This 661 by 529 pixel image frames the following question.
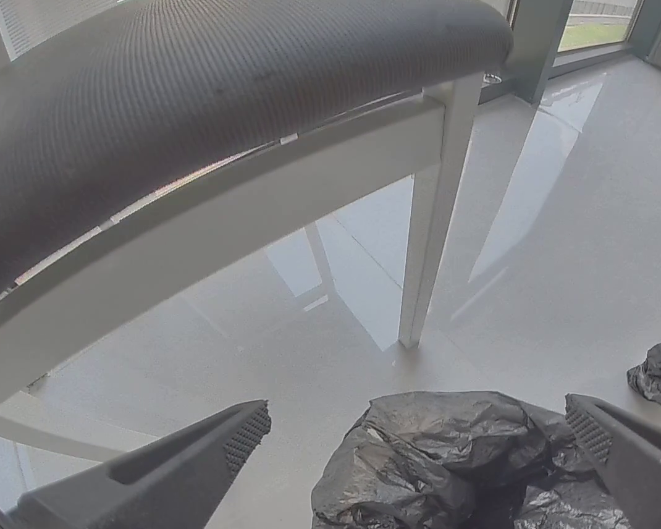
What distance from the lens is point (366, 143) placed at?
15.1cm

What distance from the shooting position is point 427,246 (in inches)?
10.29

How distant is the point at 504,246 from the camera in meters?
0.56

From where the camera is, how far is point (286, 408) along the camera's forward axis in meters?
0.45

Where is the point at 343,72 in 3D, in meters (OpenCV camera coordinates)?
(0.002, -0.061, 0.093)

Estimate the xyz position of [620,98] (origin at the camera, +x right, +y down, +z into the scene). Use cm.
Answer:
(116.1, -69.6, 86.0)

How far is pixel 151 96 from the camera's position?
8.2 centimetres

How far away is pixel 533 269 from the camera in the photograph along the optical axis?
1.697ft

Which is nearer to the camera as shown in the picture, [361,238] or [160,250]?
[160,250]

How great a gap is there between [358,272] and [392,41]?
0.48m

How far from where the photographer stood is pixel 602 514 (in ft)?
0.48

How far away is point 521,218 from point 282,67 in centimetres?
64.9

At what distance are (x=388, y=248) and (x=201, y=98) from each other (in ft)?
1.71

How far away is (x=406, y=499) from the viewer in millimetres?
178

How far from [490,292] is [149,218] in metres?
0.52

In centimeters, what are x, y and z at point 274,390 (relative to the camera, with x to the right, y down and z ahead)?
(-8.8, 18.6, 46.8)

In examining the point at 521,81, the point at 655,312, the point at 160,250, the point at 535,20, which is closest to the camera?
the point at 160,250

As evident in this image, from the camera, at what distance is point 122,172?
8.2 cm

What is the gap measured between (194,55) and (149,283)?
9.8 cm

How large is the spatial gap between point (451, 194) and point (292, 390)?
37.1cm

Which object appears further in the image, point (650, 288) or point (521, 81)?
point (521, 81)

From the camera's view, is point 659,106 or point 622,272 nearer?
point 622,272

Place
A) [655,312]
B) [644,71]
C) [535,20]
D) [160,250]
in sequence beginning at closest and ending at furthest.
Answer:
1. [160,250]
2. [655,312]
3. [535,20]
4. [644,71]
